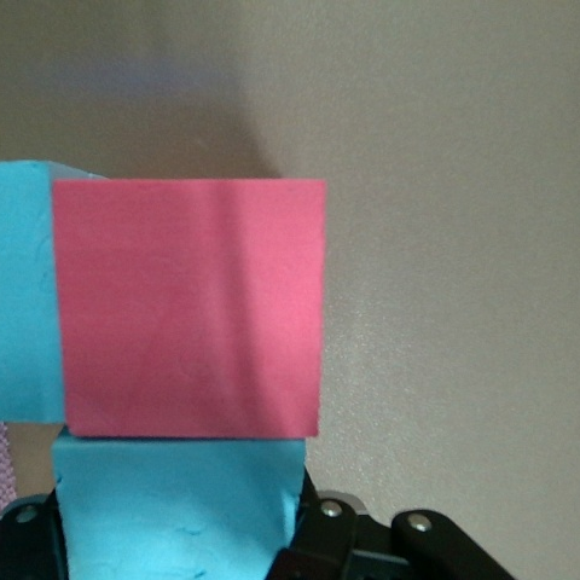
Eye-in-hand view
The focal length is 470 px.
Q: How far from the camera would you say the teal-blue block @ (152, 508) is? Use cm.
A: I'd say 10.8 centimeters.
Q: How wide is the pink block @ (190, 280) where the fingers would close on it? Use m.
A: Close to 0.055 meters.
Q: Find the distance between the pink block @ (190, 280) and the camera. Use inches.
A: The depth is 3.8 inches.
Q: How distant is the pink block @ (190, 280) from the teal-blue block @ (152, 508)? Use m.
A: 0.054 meters or so.
